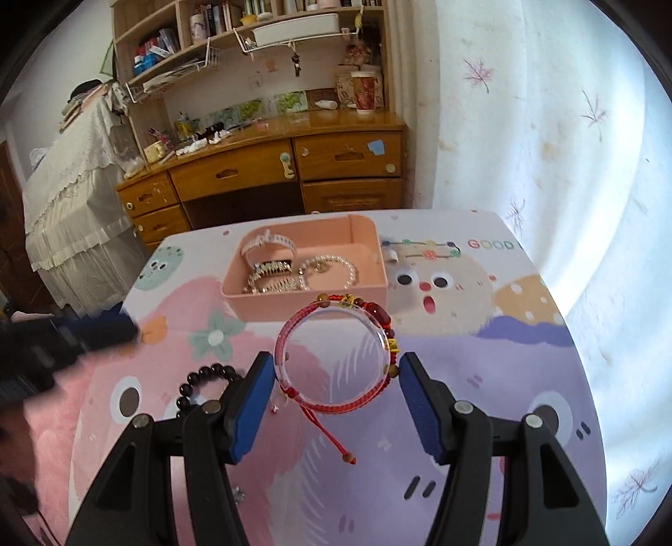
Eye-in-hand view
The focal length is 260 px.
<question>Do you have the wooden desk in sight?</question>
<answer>Yes.</answer>
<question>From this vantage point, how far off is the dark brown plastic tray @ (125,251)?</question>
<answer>Not in view.</answer>
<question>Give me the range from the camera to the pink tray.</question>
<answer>Around 10.4 inches.</answer>
